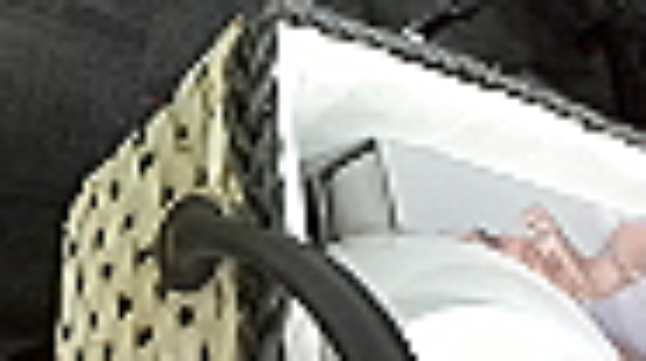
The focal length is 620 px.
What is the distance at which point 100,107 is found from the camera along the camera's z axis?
82.4cm

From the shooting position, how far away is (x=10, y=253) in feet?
2.35

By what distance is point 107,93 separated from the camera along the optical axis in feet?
2.73

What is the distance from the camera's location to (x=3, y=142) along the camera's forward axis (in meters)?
0.74

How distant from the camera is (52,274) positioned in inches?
29.12

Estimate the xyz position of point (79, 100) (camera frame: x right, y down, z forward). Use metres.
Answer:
(-0.324, -0.107, 0.808)

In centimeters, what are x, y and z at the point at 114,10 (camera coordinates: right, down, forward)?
(-29.5, -24.1, 86.4)

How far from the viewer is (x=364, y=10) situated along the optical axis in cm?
118.3

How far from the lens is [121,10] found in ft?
2.85

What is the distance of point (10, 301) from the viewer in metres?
0.70

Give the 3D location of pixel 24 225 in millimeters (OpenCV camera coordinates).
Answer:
(-366, 55, 732)

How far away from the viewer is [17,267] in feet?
2.35
